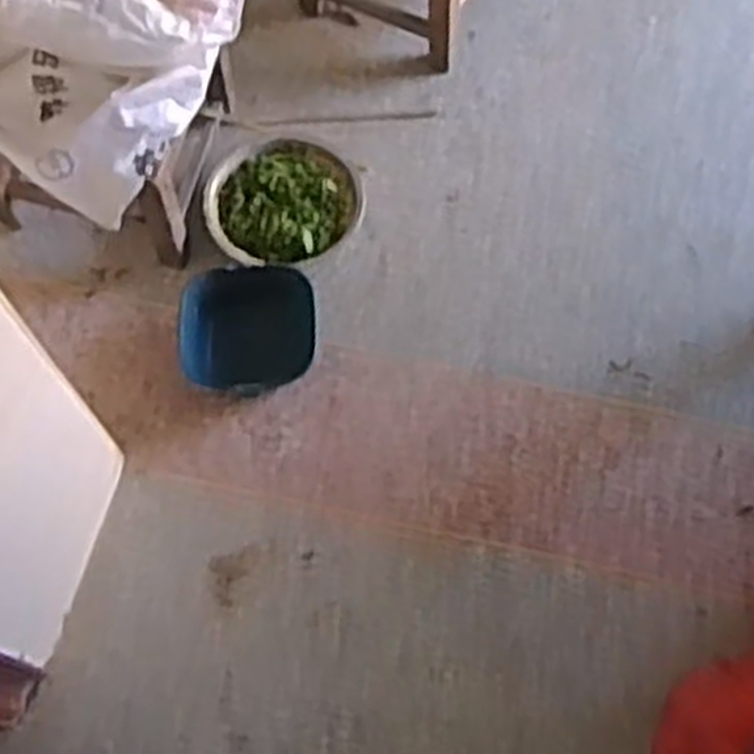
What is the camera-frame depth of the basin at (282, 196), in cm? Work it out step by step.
Edge pixels: (201, 203), (363, 203)
True size across the view ≈ 27.0 cm
Apparent size = 363 - 201 = 162 px
Focal length ≈ 1050 px
Distance from the camera = focal length × true size / apparent size = 1050 × 27.0 / 162 = 175.0 cm
